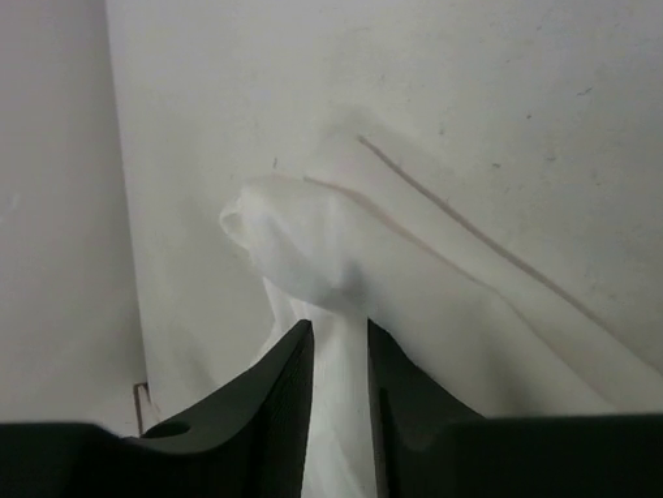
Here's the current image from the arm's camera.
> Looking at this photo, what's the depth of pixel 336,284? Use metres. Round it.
0.14 m.
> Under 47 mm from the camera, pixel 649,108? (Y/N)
N.
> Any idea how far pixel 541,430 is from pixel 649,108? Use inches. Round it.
3 in.
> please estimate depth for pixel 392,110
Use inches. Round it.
5 in.
